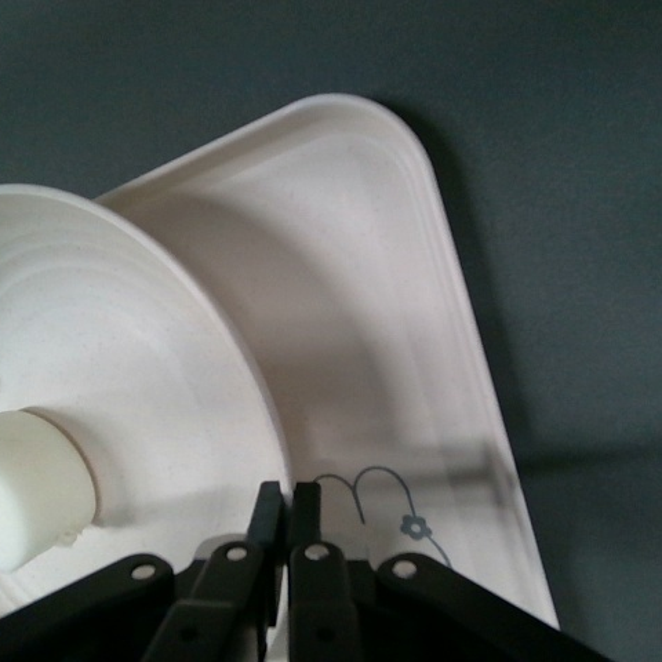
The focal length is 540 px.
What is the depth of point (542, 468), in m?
0.165
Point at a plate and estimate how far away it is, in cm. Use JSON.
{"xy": [21, 297], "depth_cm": 18.7}
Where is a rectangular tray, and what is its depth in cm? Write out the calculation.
Location: (305, 217)
Edge pixels: (233, 132), (552, 602)
Span in the image = sqrt((552 - 233)^2 + (602 - 132)^2) = 568 px
True span ≈ 18.4 cm
Distance from the camera = focal length * true span / span in the image = 540 * 18.4 / 568 = 17.5 cm
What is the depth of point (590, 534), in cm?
16.3
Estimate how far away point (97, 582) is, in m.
0.109
